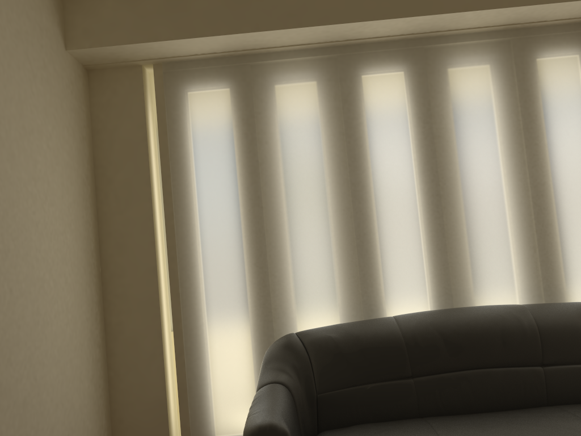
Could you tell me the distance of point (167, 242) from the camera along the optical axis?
3119 mm

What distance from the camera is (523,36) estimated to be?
10.3 feet

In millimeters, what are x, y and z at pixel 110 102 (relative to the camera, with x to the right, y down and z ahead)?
(-1140, -730, 3183)

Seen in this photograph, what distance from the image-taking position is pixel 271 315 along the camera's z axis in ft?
10.0

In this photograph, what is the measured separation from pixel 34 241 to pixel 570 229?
3.00 m

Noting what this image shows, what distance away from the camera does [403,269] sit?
307cm

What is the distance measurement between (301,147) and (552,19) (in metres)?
1.73

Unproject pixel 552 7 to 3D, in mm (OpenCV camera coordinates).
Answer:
(1525, -1225, 2924)

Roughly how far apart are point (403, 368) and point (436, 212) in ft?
3.27

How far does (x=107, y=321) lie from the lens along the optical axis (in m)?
3.09

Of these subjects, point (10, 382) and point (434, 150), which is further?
point (434, 150)

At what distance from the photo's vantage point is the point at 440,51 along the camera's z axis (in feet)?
10.4

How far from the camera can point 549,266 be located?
3.06m

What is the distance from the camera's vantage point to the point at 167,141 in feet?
10.4

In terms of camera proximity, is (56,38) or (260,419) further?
(56,38)

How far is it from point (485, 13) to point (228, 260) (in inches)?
82.7

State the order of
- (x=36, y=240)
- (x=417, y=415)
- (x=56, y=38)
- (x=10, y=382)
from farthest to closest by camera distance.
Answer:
(x=56, y=38), (x=417, y=415), (x=36, y=240), (x=10, y=382)

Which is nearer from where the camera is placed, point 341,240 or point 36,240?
point 36,240

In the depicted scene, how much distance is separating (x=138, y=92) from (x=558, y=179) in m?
2.67

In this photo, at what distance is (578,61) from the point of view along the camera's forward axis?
10.3 ft

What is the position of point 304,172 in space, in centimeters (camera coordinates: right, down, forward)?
(9, -28, 312)

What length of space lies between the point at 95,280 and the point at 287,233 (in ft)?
3.89

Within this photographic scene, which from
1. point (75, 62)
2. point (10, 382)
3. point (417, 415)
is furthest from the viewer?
point (75, 62)
